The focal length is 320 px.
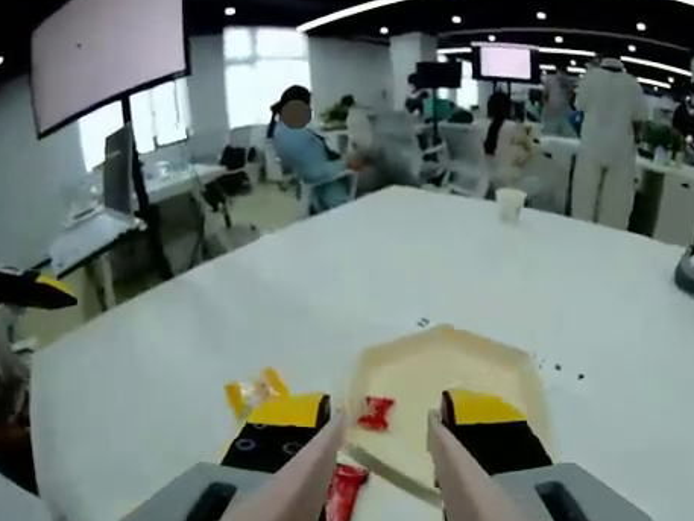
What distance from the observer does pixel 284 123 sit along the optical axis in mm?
1696

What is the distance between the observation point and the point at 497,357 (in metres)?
0.33

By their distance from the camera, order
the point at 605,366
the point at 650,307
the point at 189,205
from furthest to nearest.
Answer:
the point at 189,205, the point at 650,307, the point at 605,366

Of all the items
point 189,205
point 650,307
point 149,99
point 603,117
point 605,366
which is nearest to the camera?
point 605,366

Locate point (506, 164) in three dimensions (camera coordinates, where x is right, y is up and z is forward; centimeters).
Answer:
(110.2, 66.8, 197.5)

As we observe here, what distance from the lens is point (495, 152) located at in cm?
197.3

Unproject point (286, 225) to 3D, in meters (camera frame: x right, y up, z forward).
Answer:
(-0.599, 0.336, 3.108)

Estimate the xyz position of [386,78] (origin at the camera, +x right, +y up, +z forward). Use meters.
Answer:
(0.761, 3.925, 6.104)

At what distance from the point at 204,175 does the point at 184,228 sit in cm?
68.2

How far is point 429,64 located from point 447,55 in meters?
2.83

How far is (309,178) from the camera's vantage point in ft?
5.96

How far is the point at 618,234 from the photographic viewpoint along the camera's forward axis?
0.60 m

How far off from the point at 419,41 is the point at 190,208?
517.7 cm

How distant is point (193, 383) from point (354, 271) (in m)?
0.35

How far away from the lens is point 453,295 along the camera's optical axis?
1.602ft

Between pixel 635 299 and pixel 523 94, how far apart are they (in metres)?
5.48

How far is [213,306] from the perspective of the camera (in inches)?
20.78

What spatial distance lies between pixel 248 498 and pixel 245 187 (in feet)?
8.47

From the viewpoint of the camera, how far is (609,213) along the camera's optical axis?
62.21 inches

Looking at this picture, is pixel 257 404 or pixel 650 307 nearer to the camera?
pixel 257 404

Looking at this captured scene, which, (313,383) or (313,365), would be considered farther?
(313,365)

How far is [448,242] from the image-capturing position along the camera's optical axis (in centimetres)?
66.4

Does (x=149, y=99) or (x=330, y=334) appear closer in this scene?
(x=330, y=334)
